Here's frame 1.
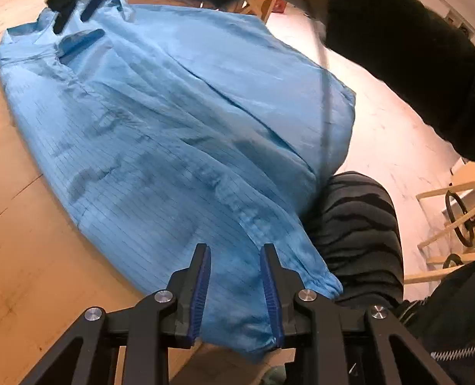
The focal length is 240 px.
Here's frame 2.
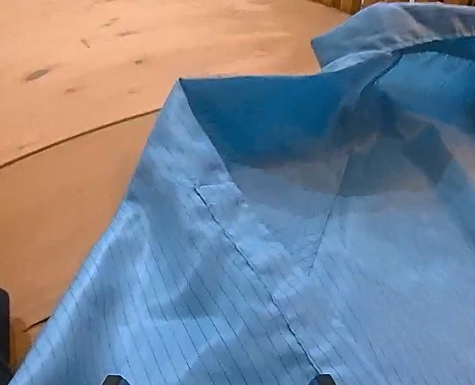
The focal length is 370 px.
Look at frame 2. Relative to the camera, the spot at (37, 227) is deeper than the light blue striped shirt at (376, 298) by 2.5 cm.
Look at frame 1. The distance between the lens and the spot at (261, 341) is 14.5 cm.
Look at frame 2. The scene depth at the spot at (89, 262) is 14.8 cm.
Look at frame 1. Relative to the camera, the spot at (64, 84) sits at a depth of 21.0 cm.
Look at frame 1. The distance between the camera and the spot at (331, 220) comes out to 26.3 cm.
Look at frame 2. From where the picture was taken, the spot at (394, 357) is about 13.6 cm away.
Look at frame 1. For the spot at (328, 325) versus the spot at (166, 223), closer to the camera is the spot at (328, 325).
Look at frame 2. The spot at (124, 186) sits 20.9 cm from the camera.
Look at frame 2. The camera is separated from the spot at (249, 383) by 12.3 cm.
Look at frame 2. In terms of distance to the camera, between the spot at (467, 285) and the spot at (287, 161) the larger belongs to the spot at (287, 161).
